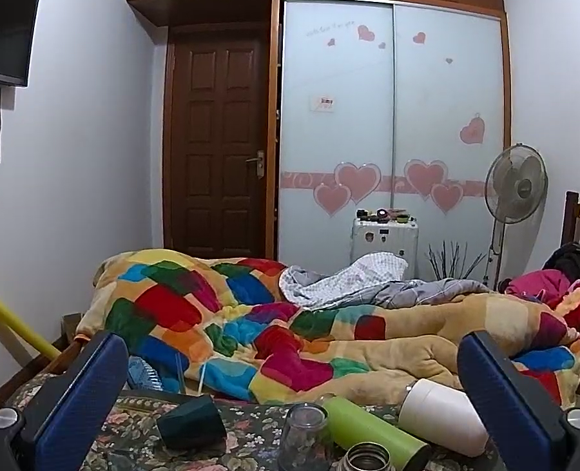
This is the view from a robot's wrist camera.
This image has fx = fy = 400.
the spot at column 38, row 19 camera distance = 133.8cm
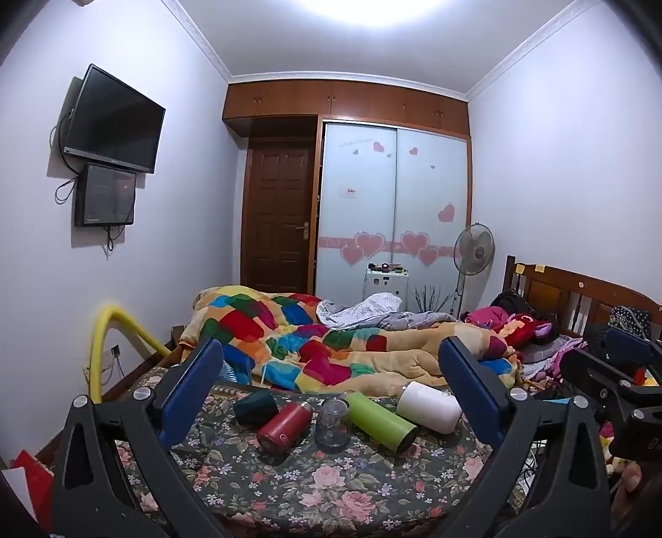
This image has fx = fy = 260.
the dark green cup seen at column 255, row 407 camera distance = 44.4cm
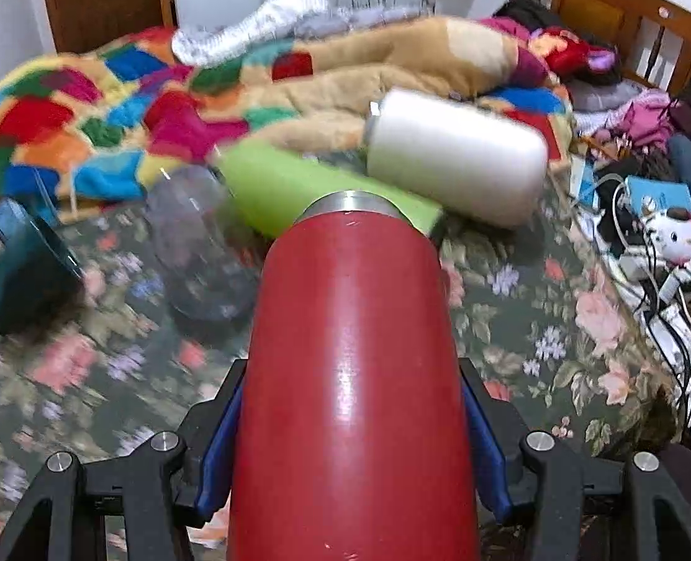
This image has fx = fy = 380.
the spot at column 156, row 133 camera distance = 49.9cm
